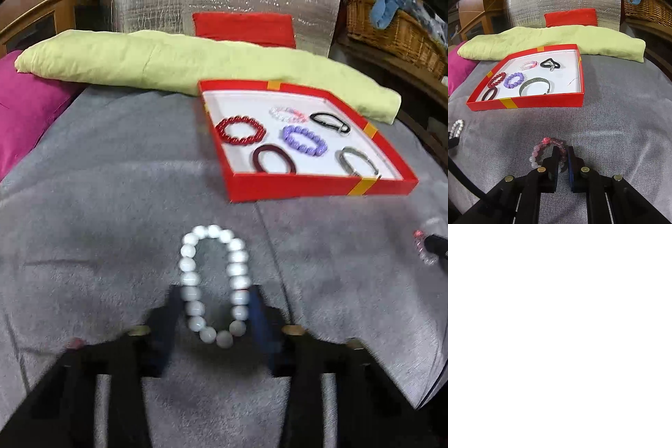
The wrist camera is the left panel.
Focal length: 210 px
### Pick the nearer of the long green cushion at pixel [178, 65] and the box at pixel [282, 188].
the box

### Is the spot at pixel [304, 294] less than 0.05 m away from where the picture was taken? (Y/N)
N

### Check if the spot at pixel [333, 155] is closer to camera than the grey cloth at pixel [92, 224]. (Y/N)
N

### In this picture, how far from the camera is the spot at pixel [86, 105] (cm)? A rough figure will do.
29 cm

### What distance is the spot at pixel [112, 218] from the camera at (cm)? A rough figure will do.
15 cm

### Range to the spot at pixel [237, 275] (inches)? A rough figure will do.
5 in

